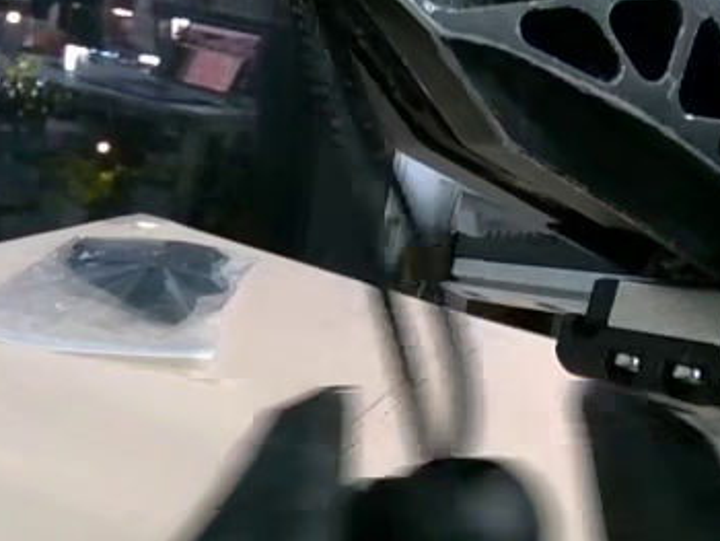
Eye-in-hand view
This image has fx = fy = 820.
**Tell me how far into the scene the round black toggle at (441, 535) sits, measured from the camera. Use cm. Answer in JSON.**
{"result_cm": 9.1}

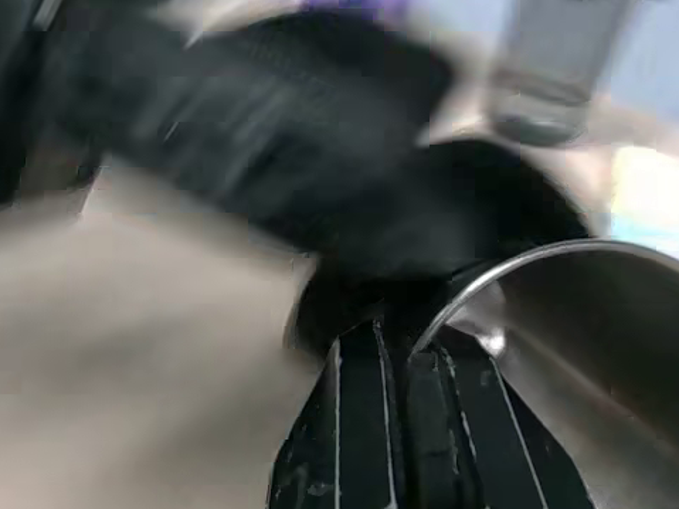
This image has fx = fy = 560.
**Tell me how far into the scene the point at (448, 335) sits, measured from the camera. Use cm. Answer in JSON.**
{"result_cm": 8.1}

